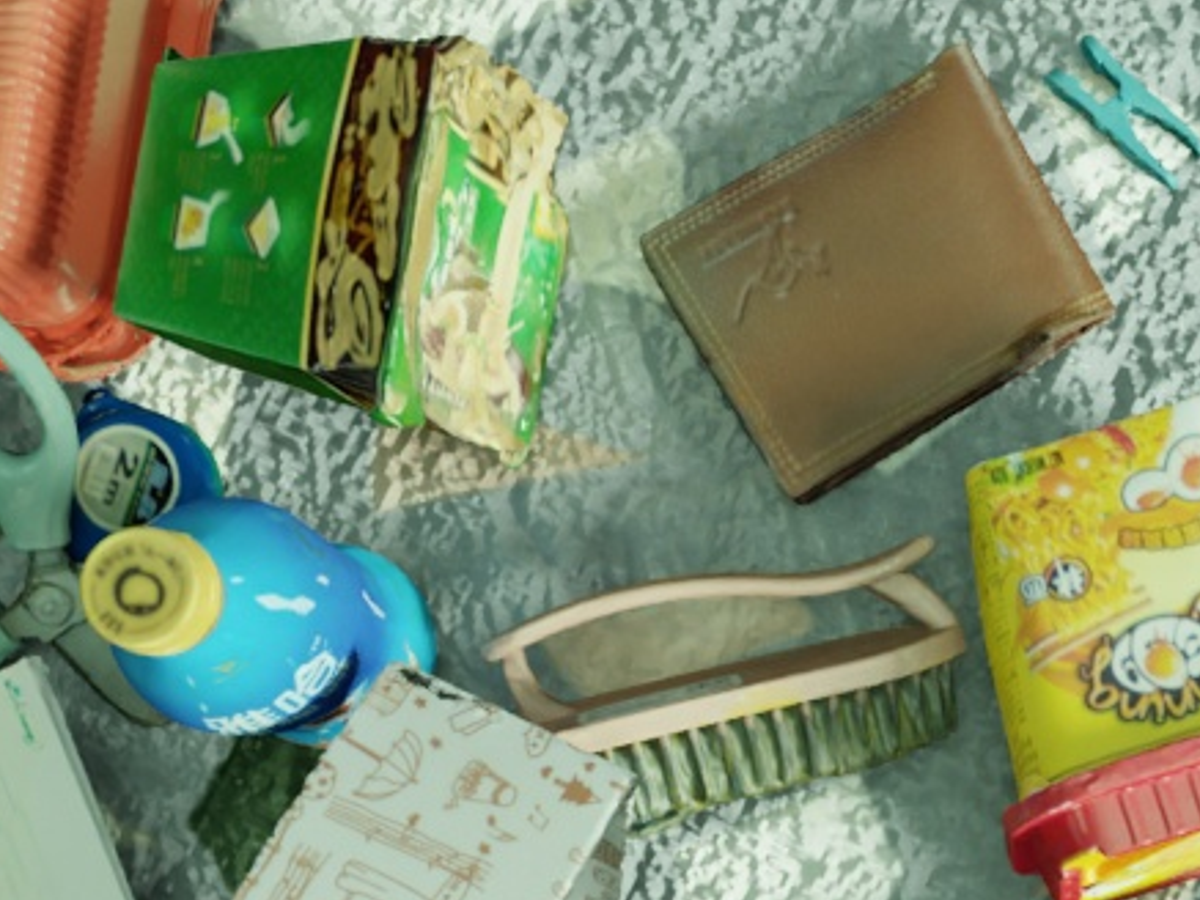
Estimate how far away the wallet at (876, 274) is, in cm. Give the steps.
Opposite edges: (711, 373), (1042, 175)
Real size across the line of sight ≈ 12.1 cm
Size in pixels = √((1042 - 711)² + (373 - 175)²) = 386 px
Focal length ≈ 2520 px
Distance = focal length × real size / size in pixels = 2520 × 12.1 / 386 = 79.0 cm
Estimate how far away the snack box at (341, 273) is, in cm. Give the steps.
Opposite edges: (123, 241), (567, 241)
Real size across the line of sight ≈ 13.6 cm
Size in pixels = 567 - 123 = 444 px
Distance = focal length × real size / size in pixels = 2520 × 13.6 / 444 = 77.2 cm
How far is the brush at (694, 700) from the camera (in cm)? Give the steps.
Opposite edges: (534, 724), (956, 614)
Real size across the line of sight ≈ 13.3 cm
Size in pixels = √((956 - 534)² + (724 - 614)²) = 436 px
Distance = focal length × real size / size in pixels = 2520 × 13.3 / 436 = 76.9 cm
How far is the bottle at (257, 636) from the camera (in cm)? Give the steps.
Opposite edges: (85, 623), (433, 623)
Real size across the line of sight ≈ 9.7 cm
Size in pixels = 433 - 85 = 348 px
Distance = focal length × real size / size in pixels = 2520 × 9.7 / 348 = 70.2 cm
